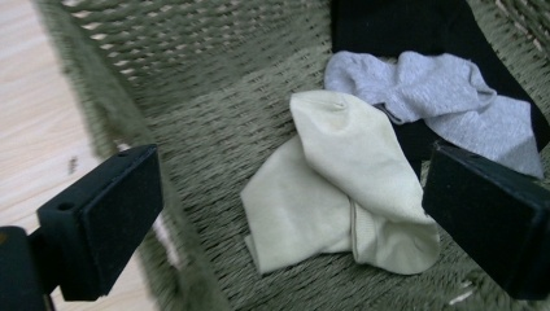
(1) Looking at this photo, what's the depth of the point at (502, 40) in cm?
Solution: It's roughly 28.8 cm from the lens.
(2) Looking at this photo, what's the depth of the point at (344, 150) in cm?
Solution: It's roughly 20.7 cm from the lens.
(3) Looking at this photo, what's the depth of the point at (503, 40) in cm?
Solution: It's roughly 28.8 cm from the lens.
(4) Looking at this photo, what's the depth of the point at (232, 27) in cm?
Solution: It's roughly 25.4 cm from the lens.
